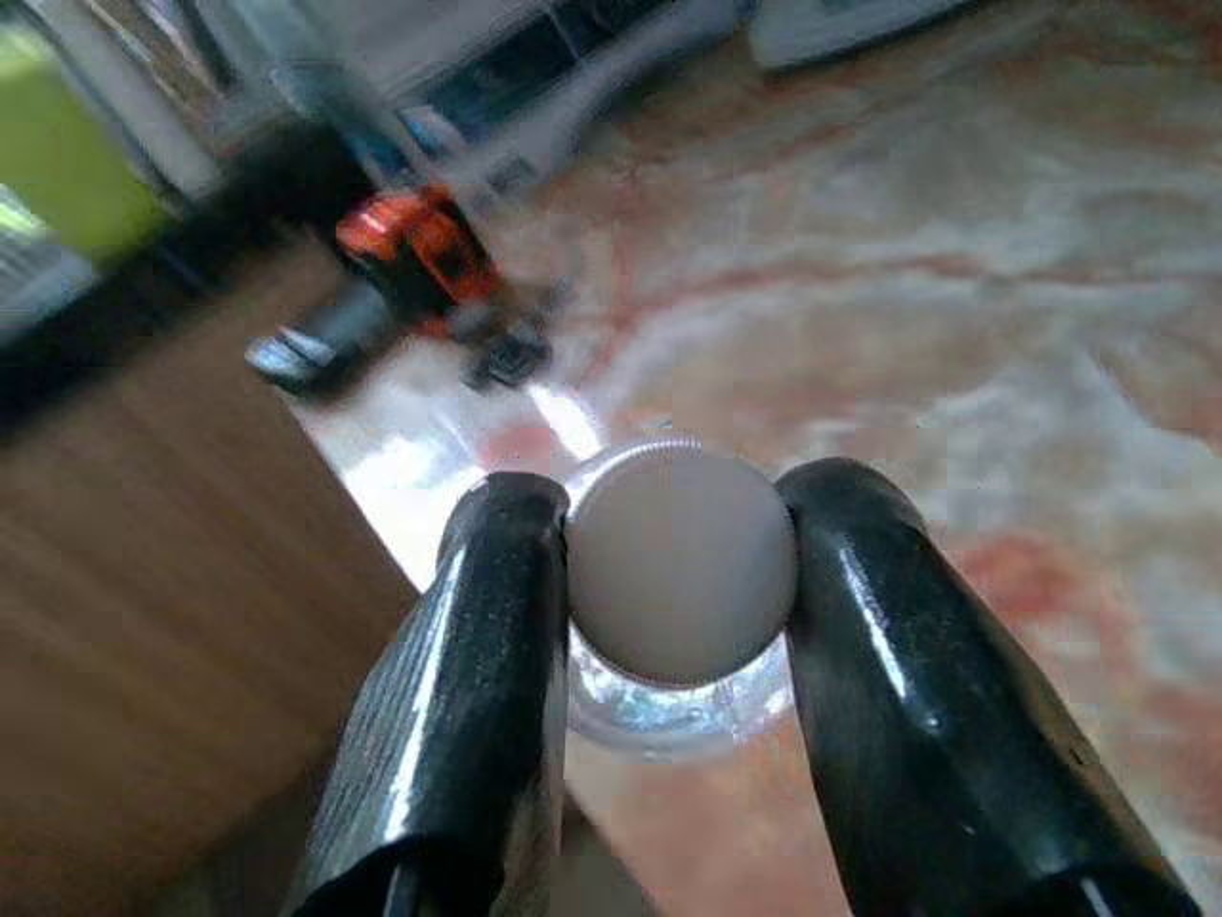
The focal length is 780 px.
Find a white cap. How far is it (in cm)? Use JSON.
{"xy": [680, 533], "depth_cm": 8.9}
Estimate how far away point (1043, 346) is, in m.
0.33
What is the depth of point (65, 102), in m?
0.86
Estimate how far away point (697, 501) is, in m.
0.09
